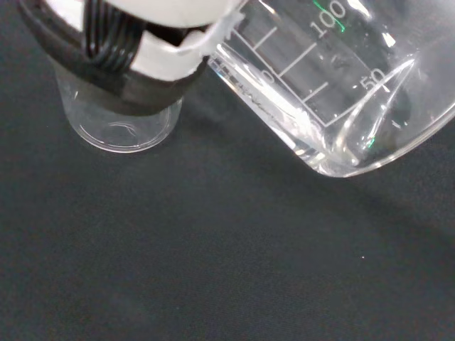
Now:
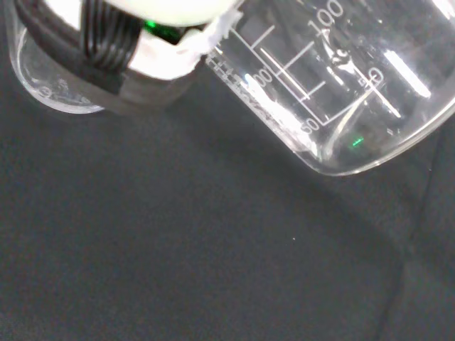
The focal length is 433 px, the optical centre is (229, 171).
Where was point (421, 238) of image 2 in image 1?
out of view
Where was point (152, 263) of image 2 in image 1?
[214, 293]
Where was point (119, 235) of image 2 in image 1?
[178, 266]
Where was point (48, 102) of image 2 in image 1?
[101, 145]
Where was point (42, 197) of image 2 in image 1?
[101, 235]
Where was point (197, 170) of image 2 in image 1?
[249, 195]
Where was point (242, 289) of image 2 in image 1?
[314, 315]
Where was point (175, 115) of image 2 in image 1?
[222, 144]
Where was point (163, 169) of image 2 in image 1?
[216, 197]
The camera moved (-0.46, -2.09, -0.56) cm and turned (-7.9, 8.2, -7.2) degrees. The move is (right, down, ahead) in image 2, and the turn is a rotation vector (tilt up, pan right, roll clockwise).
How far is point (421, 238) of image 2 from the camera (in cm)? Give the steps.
Match in image 1: out of view, so can't triangulate
Estimated depth: about 31.2 cm
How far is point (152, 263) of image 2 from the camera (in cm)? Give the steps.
Match in image 1: (214, 293)
Lens distortion: small
Corrected for the turn = (214, 293) rotated by (7.9, -8.2, 7.2) degrees = (141, 226)
Shift in y = 226 - 263 = -37 px
Pixels from centre = 226 - 171 = 55 px
Depth = (focal length * move down - pixels from centre * move ahead) / shift = (433 * (-2.09) - 55 * (-0.56)) / (-37) = (-904.97 - (-30.8)) / (-37) = -874.17 / (-37) = 23.6 cm
